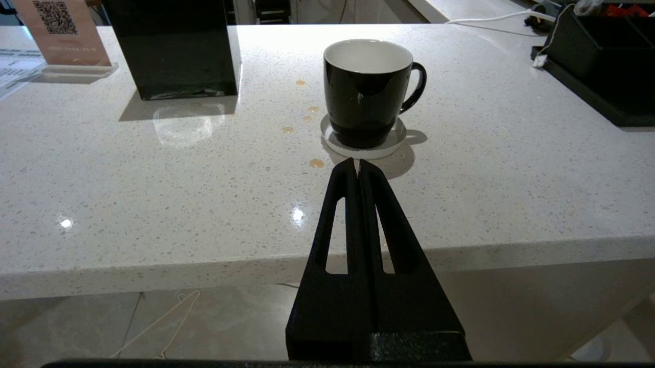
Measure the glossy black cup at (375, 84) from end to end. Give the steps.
Actual size ≈ 12.3 cm
Edges: (375, 40), (375, 146)
Size in the image = 146 − 40 = 106 px
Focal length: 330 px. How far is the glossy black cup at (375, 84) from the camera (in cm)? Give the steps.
Depth = focal length × actual size ÷ size in the image = 330 × 12.3 ÷ 106 = 38.3 cm
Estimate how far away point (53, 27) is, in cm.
49.7
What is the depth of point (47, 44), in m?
0.513
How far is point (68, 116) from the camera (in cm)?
43.7
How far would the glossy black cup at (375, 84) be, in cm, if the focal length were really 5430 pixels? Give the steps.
Depth = focal length × actual size ÷ size in the image = 5430 × 12.3 ÷ 106 = 630.1 cm
